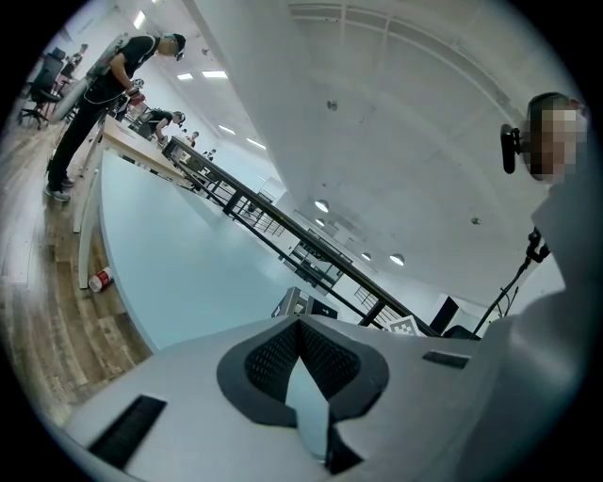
Q: What's the depth to the surface at (306,257)?
A. 7.8 m B. 0.8 m C. 3.6 m D. 1.7 m
A: A
Q: Of the surface at (428,251) and the surface at (407,160), which sits deeper in the scene?
A. the surface at (428,251) B. the surface at (407,160)
A: A
Q: Is the surface at (351,189) nearer to the camera than the surface at (397,208), or the other way round?
A. the surface at (397,208) B. the surface at (351,189)
A: A
Q: Are the camera and the surface at (323,114) separated by more than 1 m?
A. No B. Yes
A: B
Q: depth of the surface at (310,212)
A. 13.8 m B. 7.3 m
A: B
